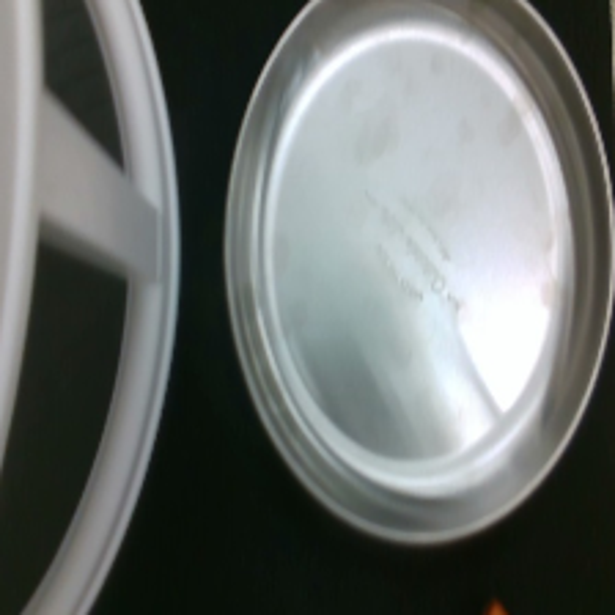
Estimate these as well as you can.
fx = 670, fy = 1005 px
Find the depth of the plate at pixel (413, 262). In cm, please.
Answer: I'd say 28.3 cm.
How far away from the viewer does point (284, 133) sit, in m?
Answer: The depth is 0.285 m.
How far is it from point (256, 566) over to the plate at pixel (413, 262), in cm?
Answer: Straight line: 10.9 cm.
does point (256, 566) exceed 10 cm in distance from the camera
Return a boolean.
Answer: True
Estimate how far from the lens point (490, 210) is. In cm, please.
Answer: It's about 28.5 cm away.
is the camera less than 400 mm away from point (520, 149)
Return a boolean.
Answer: True
